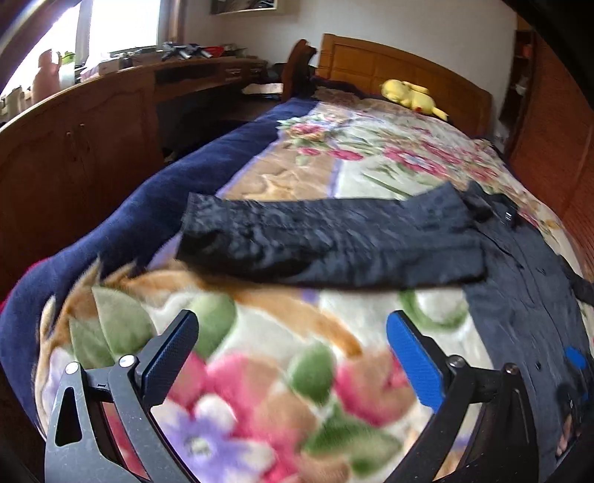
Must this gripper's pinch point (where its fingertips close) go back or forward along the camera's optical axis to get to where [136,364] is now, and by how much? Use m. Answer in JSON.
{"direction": "back", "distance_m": 0.055}

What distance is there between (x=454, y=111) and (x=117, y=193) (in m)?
2.05

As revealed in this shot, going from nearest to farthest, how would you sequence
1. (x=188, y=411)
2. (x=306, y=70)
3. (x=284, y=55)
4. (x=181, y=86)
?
(x=188, y=411), (x=181, y=86), (x=306, y=70), (x=284, y=55)

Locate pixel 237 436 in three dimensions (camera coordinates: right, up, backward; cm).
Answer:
(-3.2, -11.4, -10.4)

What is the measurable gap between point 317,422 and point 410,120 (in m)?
1.39

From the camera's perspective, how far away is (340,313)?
0.18 metres

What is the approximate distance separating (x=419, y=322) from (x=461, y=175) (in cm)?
61.3

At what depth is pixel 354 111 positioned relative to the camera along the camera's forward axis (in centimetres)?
89.5

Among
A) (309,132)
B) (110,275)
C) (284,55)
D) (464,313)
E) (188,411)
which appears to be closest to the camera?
(188,411)

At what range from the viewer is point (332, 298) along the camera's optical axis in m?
0.20

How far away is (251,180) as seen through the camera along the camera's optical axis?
0.32m

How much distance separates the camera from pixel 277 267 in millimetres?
199

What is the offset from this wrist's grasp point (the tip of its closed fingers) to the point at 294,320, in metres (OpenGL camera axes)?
(0.003, -0.020, -0.044)

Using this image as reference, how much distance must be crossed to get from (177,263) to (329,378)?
0.528ft

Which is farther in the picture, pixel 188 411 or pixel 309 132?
pixel 309 132

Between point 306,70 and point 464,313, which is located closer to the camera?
point 464,313

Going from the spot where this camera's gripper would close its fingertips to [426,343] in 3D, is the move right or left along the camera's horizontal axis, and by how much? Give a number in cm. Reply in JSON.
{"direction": "right", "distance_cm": 5.6}

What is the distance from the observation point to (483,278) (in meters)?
0.22

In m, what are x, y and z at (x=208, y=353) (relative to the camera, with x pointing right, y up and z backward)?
(-0.058, -0.072, -0.143)

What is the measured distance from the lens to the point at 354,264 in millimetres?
215

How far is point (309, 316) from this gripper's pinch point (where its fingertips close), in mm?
55

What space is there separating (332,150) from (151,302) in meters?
0.45

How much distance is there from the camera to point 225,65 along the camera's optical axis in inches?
36.18

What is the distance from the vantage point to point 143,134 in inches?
25.37

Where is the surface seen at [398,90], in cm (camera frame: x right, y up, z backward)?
(67.5, 99.8, -105.0)

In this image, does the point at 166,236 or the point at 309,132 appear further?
the point at 309,132

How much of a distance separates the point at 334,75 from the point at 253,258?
5.328ft
